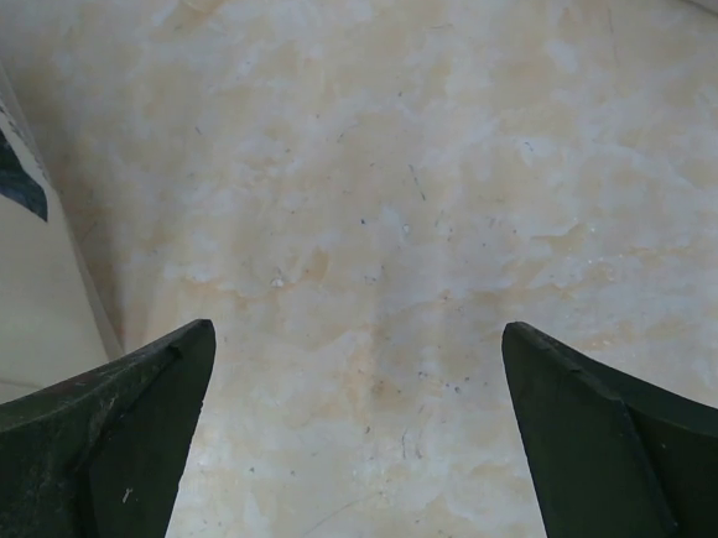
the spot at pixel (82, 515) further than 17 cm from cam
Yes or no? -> no
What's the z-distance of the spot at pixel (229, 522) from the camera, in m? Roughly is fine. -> around 0.28 m
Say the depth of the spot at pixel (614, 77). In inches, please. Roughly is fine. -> around 10 in
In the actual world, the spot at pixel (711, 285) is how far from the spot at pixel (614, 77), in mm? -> around 123 mm
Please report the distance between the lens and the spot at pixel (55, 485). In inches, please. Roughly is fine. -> around 3 in
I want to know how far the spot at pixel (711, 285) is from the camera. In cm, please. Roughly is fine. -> around 24 cm
